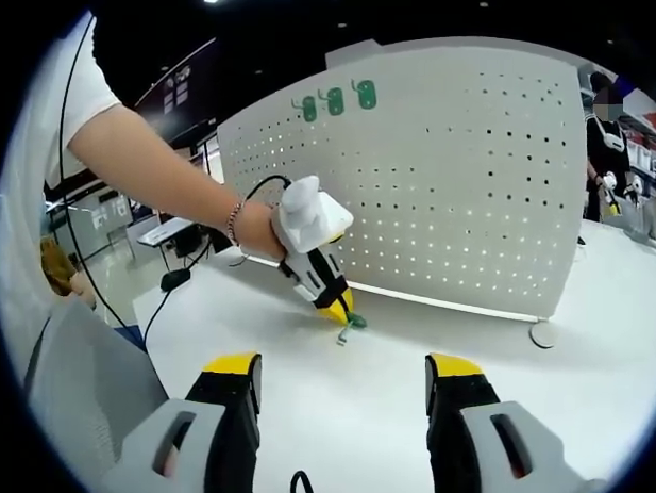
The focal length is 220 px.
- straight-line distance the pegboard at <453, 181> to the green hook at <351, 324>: 24.0cm
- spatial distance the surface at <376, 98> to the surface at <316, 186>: 15.7cm
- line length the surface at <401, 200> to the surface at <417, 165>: 5.5cm
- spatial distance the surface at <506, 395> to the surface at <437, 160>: 29.3cm
